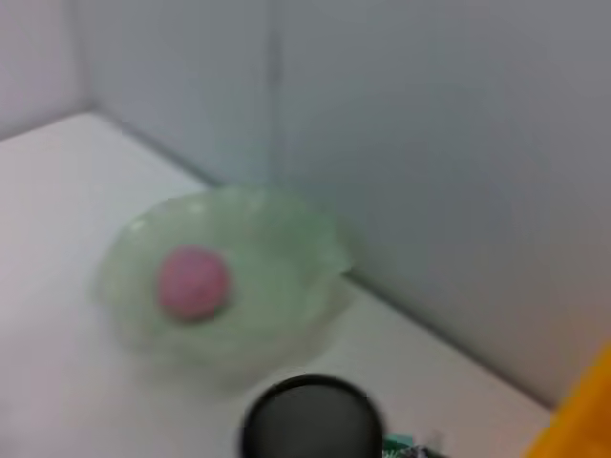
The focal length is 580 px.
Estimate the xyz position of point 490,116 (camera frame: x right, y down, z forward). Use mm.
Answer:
(121, -78, 396)

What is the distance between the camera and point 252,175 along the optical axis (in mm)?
637

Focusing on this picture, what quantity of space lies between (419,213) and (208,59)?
0.923 ft

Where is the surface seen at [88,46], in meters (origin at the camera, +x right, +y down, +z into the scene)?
(-0.299, -0.247, 0.782)

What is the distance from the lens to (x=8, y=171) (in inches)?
28.13

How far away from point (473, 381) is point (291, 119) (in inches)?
11.16

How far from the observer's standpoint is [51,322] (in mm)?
522

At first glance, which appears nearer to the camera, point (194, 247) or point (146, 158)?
point (194, 247)

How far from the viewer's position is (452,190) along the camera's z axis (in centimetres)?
44.7

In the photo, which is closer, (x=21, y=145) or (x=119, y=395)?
(x=119, y=395)

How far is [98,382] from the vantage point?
47.2 cm

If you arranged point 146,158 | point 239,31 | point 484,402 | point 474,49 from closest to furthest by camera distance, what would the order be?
point 474,49 → point 484,402 → point 239,31 → point 146,158

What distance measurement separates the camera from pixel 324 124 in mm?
519

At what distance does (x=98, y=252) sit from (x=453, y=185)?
366mm

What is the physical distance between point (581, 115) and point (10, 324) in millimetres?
488

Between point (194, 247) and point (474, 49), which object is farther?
point (194, 247)

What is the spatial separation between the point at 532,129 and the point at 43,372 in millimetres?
419

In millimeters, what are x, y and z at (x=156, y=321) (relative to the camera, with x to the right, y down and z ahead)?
(-138, 80, 514)

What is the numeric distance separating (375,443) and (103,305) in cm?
31.0

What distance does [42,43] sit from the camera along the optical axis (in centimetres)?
77.4

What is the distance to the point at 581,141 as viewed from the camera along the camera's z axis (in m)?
0.359

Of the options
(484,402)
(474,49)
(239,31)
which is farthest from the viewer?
(239,31)

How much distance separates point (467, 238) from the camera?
0.457 metres
